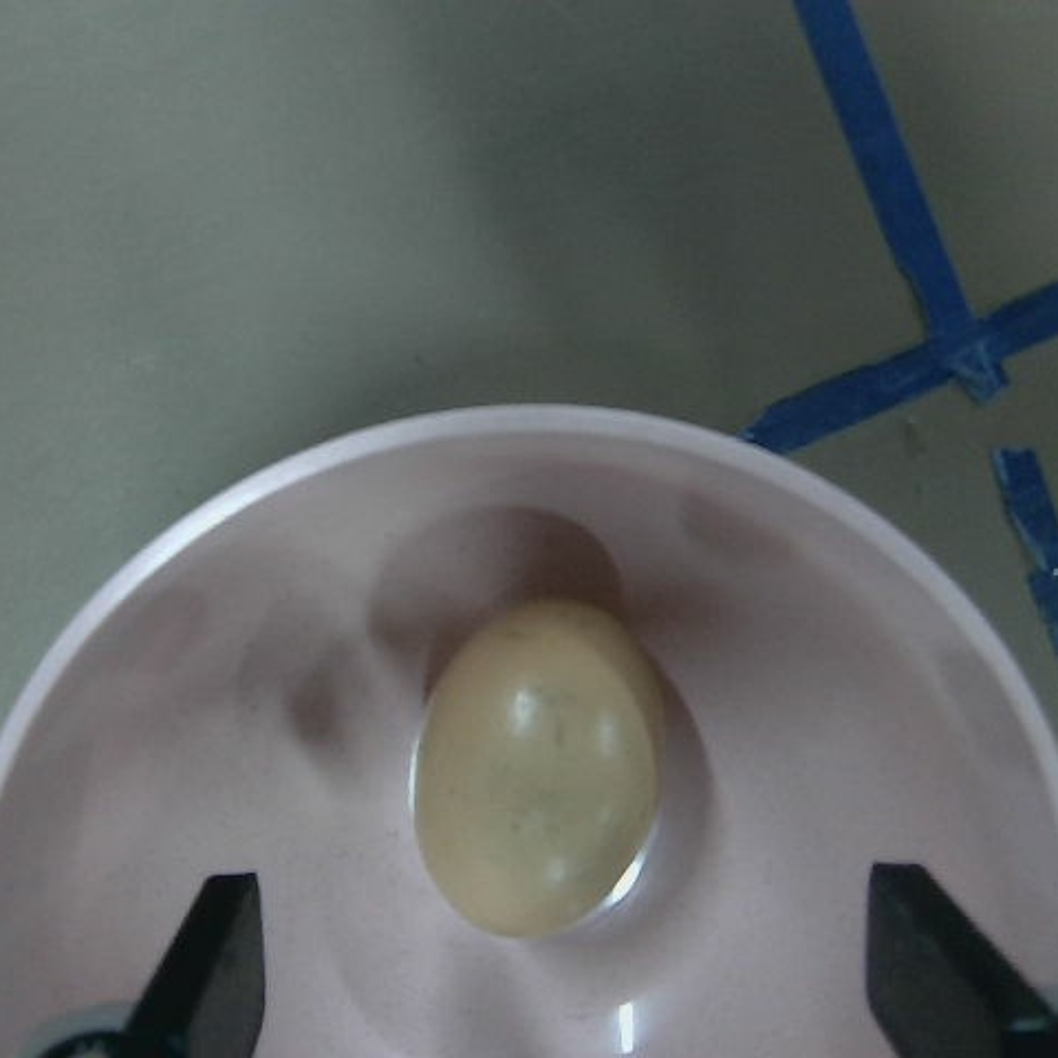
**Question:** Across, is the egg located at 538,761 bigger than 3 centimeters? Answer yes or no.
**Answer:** Yes

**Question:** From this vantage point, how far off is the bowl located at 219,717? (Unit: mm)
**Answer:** 180 millimeters

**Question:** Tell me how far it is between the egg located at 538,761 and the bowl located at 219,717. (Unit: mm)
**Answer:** 58 millimeters

